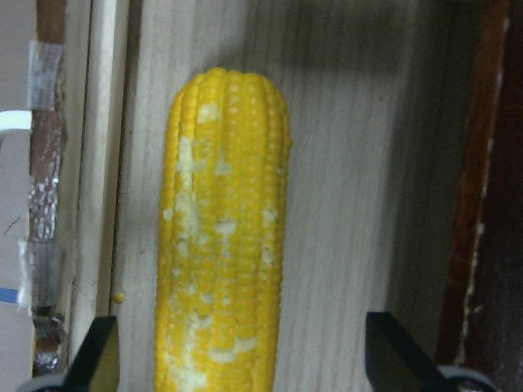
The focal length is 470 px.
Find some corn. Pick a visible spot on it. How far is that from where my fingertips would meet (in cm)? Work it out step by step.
Where the fingertips would meet: at (239, 330), depth ≈ 16.0 cm
Corn: at (227, 132), depth ≈ 17.3 cm
Ahead = object depth - fingertip depth = 17.3 - 16.0 = 1.3 cm
Right of the fingertips ≈ -0.3 cm
Down from the fingertips ≈ -6.8 cm
Total distance = √(ahead² + right² + down²) = √(1.3² + (-0.3)² + (-6.8)²) = 6.9 cm
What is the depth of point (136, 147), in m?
0.22
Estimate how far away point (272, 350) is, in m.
0.18
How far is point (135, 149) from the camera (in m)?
0.22
